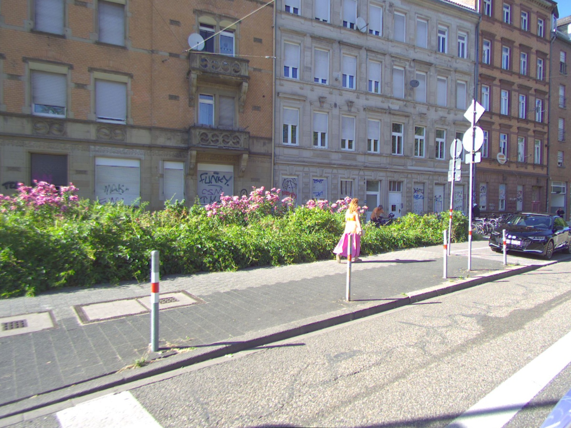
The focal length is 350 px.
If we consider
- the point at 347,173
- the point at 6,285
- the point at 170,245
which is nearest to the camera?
the point at 6,285

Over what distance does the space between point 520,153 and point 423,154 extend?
9430mm

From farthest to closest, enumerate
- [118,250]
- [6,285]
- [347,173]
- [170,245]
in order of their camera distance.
[347,173] > [170,245] > [118,250] > [6,285]

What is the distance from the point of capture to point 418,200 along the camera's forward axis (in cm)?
2296

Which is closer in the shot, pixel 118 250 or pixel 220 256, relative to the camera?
pixel 118 250

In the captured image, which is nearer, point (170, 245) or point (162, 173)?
point (170, 245)

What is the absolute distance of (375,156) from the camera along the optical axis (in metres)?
21.3

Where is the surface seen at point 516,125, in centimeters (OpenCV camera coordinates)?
(1768, -650, 2627)

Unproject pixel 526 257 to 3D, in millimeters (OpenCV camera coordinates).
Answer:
(7663, 1322, 10942)

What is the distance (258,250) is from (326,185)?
12.4m

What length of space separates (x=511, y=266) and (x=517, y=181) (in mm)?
21552

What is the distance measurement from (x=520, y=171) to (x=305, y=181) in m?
18.3

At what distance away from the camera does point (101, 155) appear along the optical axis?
52.7 feet

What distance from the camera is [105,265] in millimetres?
6885

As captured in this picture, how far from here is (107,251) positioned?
6885 mm

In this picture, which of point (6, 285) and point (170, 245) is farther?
point (170, 245)

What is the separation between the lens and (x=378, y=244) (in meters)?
11.5

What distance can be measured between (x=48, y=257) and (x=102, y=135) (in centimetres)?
1132

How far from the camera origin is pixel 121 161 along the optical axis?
16472 millimetres

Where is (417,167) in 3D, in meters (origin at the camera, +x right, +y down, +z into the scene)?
(8.53, -2.93, 22.54)

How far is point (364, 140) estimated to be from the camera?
2105 centimetres

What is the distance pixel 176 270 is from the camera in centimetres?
755

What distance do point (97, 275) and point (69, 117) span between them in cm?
1192
